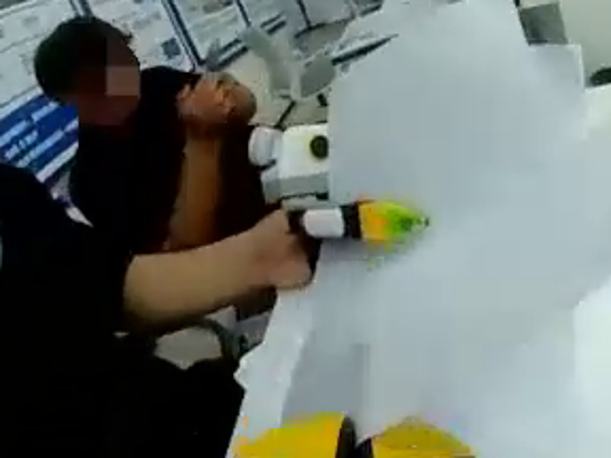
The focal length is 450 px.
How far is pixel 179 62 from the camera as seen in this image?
7.877 feet

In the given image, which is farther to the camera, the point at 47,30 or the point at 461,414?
the point at 47,30

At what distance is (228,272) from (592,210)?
14.35 inches

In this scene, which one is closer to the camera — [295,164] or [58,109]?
[295,164]

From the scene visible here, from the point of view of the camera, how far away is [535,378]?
249 mm

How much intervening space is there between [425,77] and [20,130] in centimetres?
158.8

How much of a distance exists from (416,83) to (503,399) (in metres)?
0.23

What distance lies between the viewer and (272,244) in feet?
1.41

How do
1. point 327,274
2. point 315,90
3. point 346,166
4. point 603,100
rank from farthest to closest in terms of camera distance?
point 315,90 > point 603,100 > point 327,274 > point 346,166

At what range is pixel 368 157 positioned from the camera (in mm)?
356

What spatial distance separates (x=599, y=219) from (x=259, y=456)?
0.36 m

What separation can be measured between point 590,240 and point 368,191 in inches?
7.67

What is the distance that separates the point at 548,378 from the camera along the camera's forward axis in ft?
0.80

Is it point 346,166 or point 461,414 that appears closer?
point 461,414

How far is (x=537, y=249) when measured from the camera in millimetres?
340

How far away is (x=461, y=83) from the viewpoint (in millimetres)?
280

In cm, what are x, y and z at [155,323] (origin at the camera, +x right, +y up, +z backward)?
(-17.1, -10.7, -48.1)

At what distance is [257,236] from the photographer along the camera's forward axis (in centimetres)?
44.2

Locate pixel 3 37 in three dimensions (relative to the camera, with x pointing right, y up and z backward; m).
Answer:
(-1.175, 0.705, -1.298)

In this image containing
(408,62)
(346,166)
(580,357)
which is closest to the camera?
(580,357)

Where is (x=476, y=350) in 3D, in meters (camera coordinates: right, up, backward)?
(0.119, -0.088, -0.291)

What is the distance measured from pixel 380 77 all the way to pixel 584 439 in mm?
294

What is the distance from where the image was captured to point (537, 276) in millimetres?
317
